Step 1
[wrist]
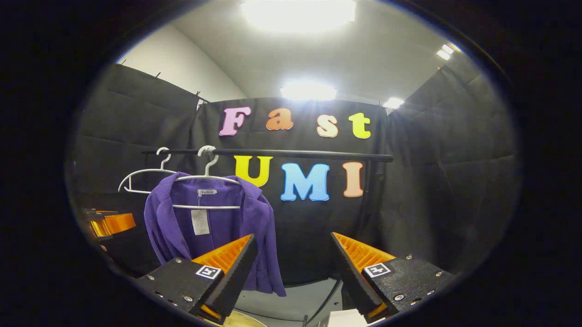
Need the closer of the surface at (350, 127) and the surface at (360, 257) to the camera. surface at (360, 257)
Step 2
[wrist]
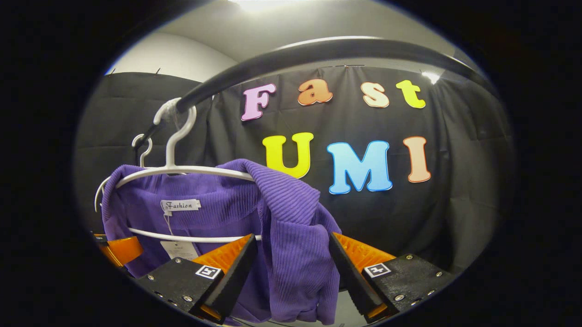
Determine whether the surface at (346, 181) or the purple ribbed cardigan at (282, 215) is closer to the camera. purple ribbed cardigan at (282, 215)
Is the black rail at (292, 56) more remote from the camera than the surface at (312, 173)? no
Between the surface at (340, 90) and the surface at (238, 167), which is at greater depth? surface at (340, 90)
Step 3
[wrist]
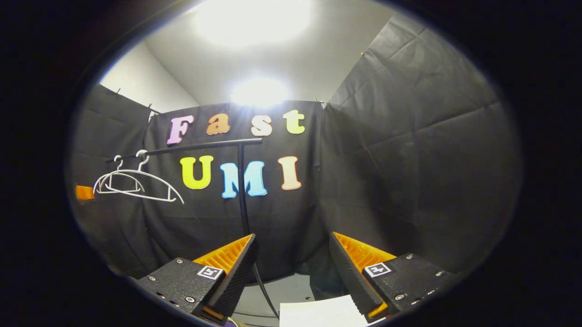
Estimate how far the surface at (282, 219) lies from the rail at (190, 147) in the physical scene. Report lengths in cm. 95.7
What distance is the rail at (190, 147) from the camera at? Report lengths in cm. 37.5
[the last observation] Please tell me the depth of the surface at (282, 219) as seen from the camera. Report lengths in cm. 110.5
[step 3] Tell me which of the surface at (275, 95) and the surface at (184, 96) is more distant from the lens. surface at (275, 95)
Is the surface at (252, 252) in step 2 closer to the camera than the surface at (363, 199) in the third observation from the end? yes
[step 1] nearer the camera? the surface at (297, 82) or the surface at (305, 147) surface at (305, 147)
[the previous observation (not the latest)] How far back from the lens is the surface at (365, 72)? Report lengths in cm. 75.3
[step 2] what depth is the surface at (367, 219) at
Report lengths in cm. 68.9
